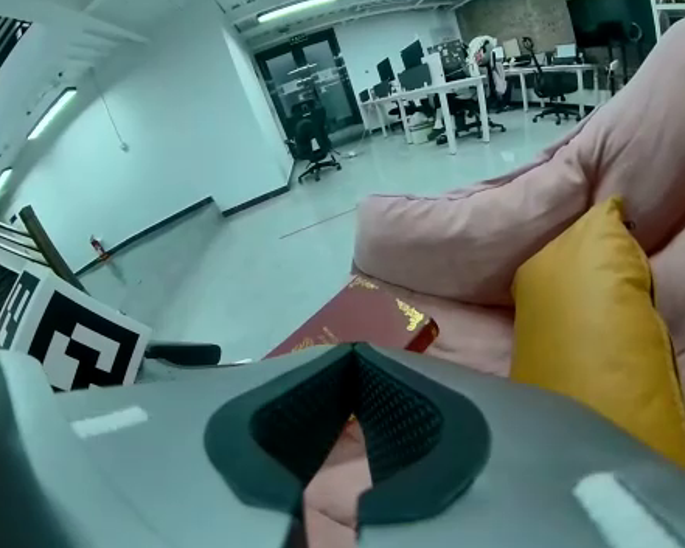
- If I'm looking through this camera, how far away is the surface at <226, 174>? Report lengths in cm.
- Around 280.8 cm.
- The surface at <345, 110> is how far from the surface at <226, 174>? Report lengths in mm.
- That's roughly 3074 mm.
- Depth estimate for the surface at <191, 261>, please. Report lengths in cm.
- Roughly 224.3 cm from the viewpoint.
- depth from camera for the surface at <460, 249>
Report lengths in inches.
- It's roughly 12.6 in from the lens.
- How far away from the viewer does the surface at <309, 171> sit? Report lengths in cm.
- Around 316.5 cm.
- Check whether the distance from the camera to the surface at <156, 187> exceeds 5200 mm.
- nope
